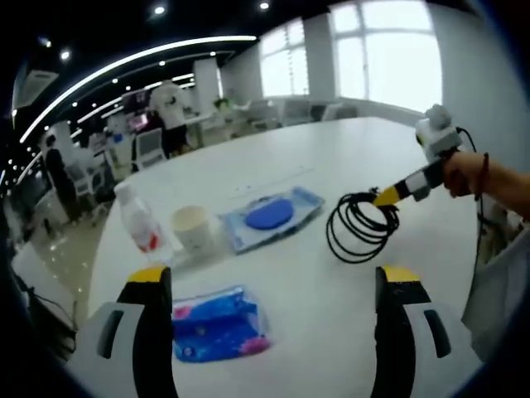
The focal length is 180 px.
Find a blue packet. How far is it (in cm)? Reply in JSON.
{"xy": [219, 325], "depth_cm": 16.6}
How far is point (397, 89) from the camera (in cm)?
153.4
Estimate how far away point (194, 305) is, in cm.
20.2
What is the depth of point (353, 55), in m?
1.807
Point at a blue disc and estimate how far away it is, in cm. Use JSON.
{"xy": [271, 215], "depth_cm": 36.2}
